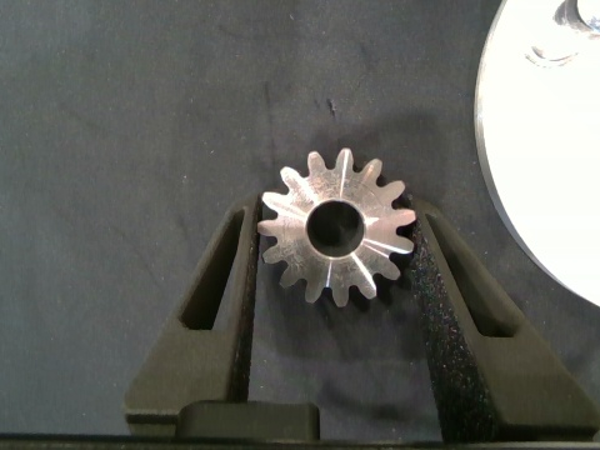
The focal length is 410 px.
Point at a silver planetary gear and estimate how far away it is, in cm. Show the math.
Location: (338, 223)
Endpoints: (329, 286), (346, 149)
Size in the image = sqrt((346 - 329)**2 + (286 - 149)**2) = 138 px
Physical size ~ 3.9 cm
Depth = focal length * physical size / size in the image = 410 * 3.9 / 138 = 11.6 cm
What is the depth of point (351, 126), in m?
0.125
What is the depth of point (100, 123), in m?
0.131
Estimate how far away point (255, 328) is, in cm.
13.8
